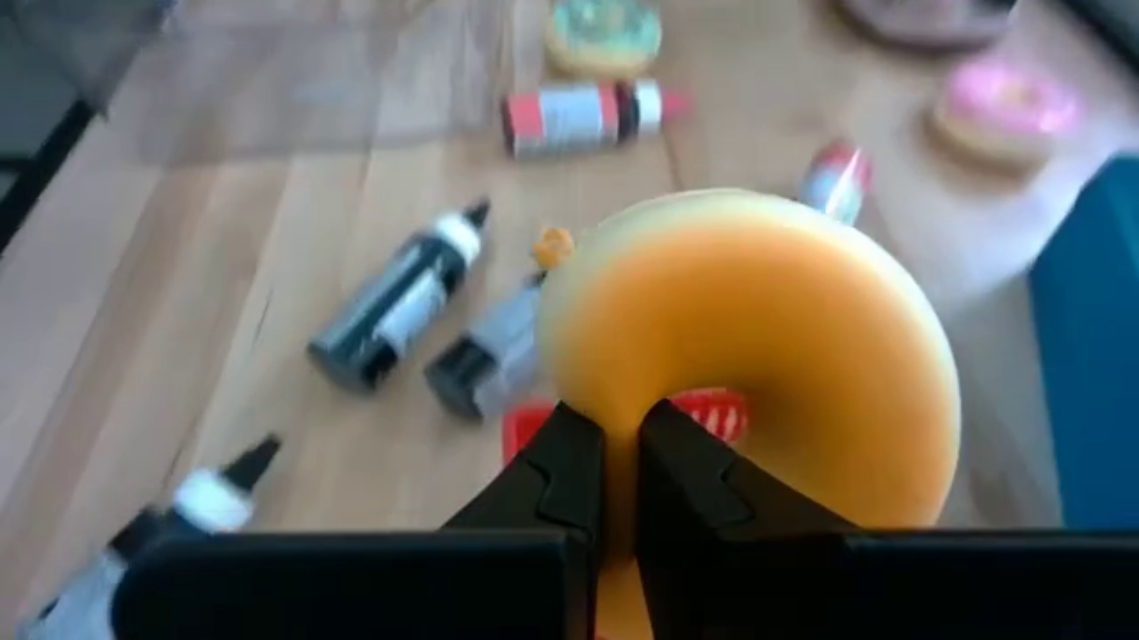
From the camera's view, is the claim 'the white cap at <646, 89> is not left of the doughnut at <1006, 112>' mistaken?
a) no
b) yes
b) yes
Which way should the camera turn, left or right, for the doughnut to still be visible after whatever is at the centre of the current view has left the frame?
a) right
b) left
a) right
